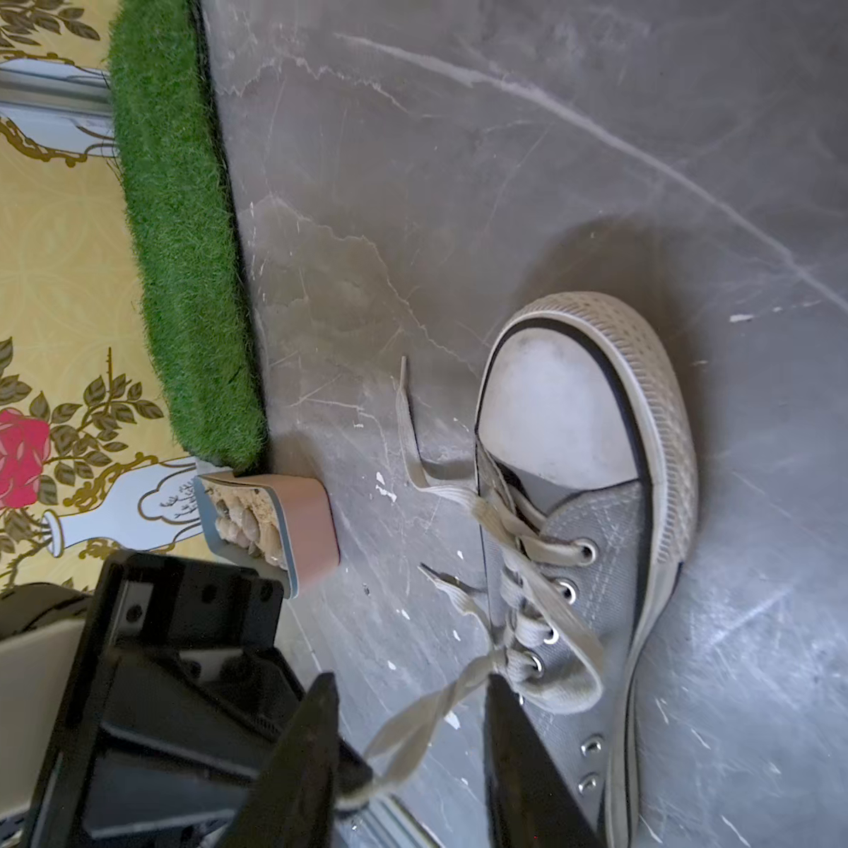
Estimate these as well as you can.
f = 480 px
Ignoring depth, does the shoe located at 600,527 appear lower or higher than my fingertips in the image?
higher
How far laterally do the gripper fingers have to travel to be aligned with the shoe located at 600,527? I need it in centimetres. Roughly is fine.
right 7
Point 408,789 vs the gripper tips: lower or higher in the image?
lower
